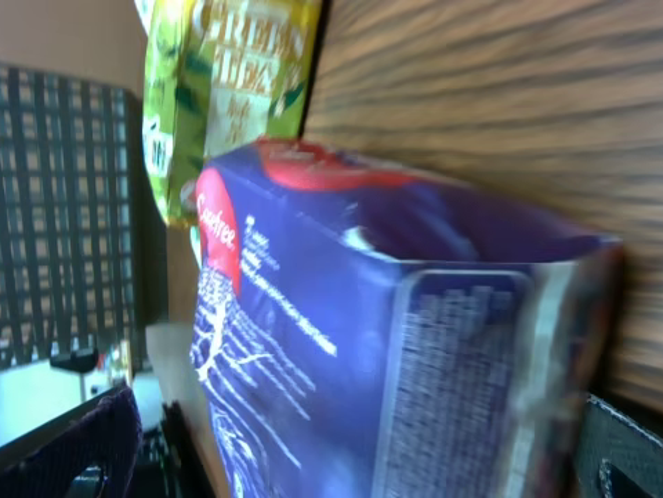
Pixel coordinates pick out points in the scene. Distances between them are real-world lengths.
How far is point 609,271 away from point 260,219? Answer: It's about 7.3cm.
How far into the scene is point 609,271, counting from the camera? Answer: Around 7.8cm.
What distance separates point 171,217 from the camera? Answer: Depth: 21.2cm.
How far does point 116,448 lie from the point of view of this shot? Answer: Approximately 8.9cm.
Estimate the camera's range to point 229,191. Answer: 12.6cm from the camera.
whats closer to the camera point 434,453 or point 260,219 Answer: Point 434,453, I think.
